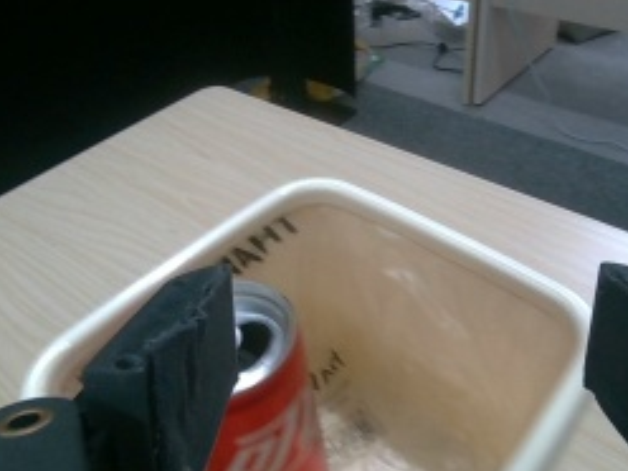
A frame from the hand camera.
How much further from the camera does the can at (x=269, y=459) appear to be than the bin at (x=533, y=459)?
1) 7 in 2) 2 in 3) 1 in 4) 4 in
2
How much further from the camera does pixel (x=44, y=188) appear to be than pixel (x=616, y=315)?
1) 39 in 2) 19 in 3) 9 in 4) 82 in
2
How much further from the camera does pixel (x=49, y=312) appear to be than pixel (x=257, y=381)?
1) 102 in 2) 22 in 3) 10 in 4) 47 in
3
How much further from the camera does pixel (x=289, y=21) appear to be than pixel (x=335, y=221)?
1) 55 in 2) 25 in
1
the depth at pixel (x=487, y=107)?
1) 15 in 2) 70 in 3) 7 in 4) 32 in
2
I'd like to know the distance between the bin at (x=533, y=459) and pixel (x=289, y=21).
1) 65 in 2) 122 in
1
